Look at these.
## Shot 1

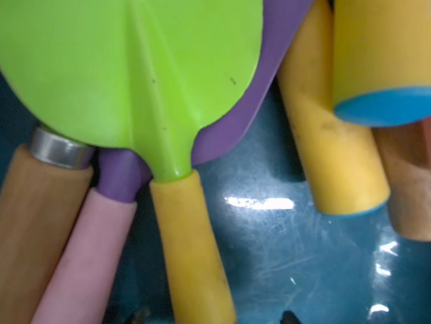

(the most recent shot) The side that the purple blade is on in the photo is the right.
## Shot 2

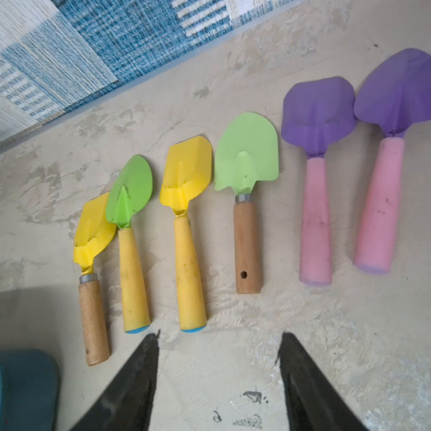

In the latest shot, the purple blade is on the right.
